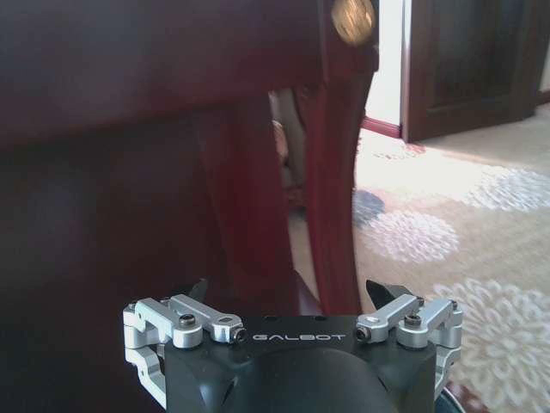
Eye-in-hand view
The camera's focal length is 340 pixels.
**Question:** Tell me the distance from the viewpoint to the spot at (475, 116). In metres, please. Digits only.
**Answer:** 2.012

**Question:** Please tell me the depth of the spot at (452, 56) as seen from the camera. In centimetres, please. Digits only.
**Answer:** 179.7

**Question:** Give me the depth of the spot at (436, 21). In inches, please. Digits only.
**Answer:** 66.6

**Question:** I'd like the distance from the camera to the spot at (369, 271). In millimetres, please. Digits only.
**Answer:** 1098

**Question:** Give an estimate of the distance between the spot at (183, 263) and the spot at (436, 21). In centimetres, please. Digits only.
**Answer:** 173.9

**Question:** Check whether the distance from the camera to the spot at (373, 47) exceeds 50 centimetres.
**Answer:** no

